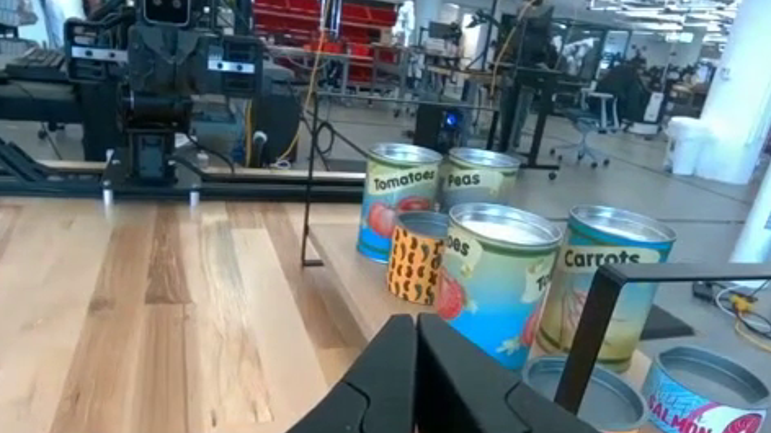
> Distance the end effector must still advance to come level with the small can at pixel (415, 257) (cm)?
About 29.4 cm along the axis.
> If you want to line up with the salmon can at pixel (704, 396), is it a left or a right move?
Right, no doubt.
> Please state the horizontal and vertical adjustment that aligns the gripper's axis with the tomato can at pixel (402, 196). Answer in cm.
To center the tomato can at pixel (402, 196) on the tool axis, the gripper moves 2.4 cm right and 6.9 cm down.
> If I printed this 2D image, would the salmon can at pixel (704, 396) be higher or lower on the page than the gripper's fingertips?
The salmon can at pixel (704, 396) is lower in the 2D image.
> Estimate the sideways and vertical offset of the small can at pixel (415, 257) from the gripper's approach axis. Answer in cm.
The in-plane displacement from the gripper axis to the small can at pixel (415, 257) amounts to 3.0 cm right and 9.9 cm down.
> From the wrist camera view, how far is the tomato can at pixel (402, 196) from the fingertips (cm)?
37.1 cm from the fingertips.
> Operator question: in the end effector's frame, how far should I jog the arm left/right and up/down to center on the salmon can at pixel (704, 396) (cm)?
Move the gripper 18.5 cm right and 13.0 cm down.
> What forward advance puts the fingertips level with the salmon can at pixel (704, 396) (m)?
0.157 m ahead.
